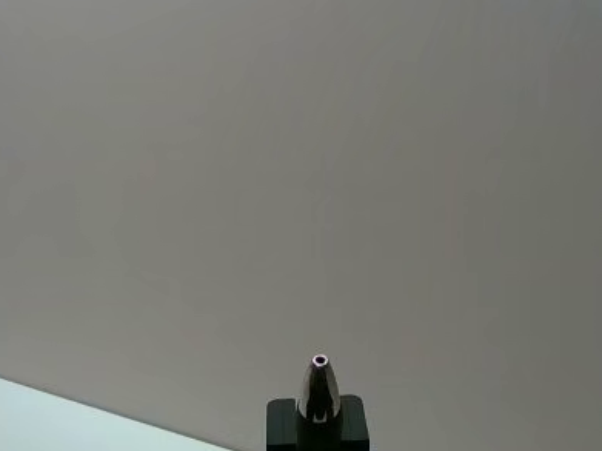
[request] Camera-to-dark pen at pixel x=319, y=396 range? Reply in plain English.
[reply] About 13.8 cm.
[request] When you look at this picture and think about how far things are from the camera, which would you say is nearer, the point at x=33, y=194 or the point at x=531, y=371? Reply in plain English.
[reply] Closer: the point at x=531, y=371
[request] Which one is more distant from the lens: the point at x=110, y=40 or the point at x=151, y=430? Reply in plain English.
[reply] My answer is the point at x=151, y=430.
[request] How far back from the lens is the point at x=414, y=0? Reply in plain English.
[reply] It's 36.7 cm away.
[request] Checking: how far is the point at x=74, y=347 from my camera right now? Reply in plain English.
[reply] It's about 59.4 cm away.
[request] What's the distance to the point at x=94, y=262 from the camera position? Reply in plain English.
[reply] Depth: 55.0 cm.
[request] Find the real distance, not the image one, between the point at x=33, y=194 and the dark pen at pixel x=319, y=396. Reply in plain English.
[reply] Estimated: 49.7 cm.
